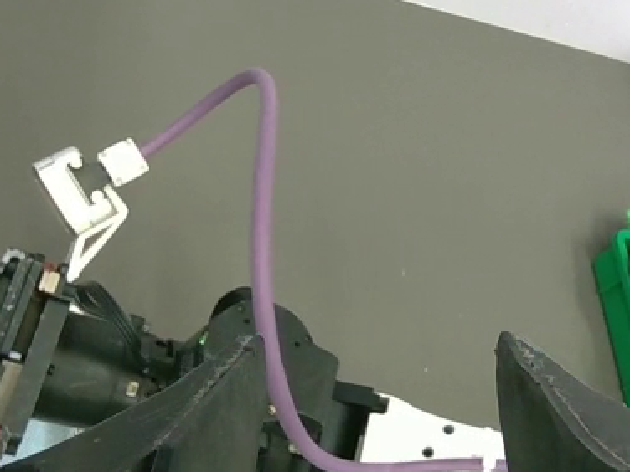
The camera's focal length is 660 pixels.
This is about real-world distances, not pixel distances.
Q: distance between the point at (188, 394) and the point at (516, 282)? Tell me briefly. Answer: About 69.6 cm, straight-line.
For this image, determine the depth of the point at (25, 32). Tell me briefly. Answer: Estimated at 65.8 cm.
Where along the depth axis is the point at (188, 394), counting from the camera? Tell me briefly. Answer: 10.7 cm, roughly.
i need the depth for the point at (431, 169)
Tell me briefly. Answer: Around 77.9 cm.
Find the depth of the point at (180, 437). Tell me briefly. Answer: 8.8 cm or so.
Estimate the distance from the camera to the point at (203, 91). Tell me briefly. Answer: Close to 70.6 cm.
